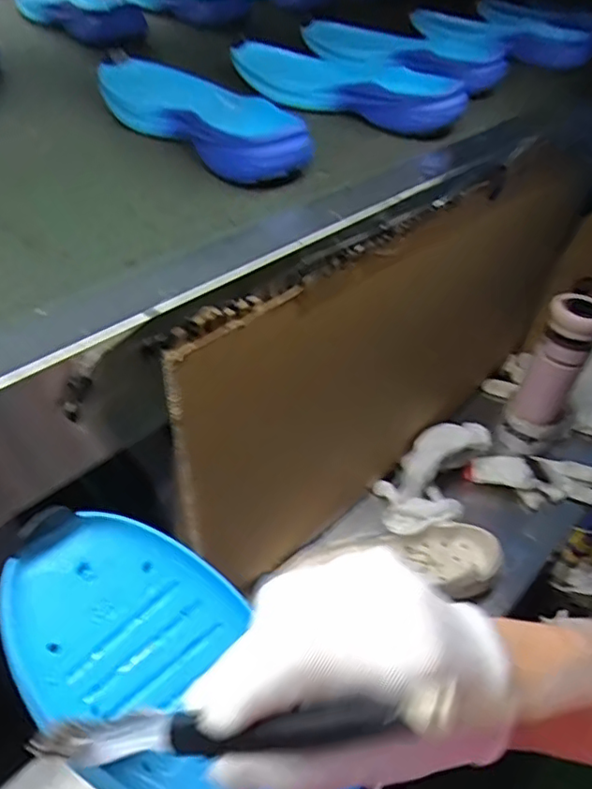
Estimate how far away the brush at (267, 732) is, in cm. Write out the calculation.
Opposite edges: (29, 746), (450, 705)
True size across the line of sight ≈ 15.3 cm
Size in the image = √((450 − 29)² + (746 − 705)²) = 423 px
Focal length ≈ 600 px
Distance = focal length × true size ÷ size in the image = 600 × 15.3 ÷ 423 = 21.7 cm
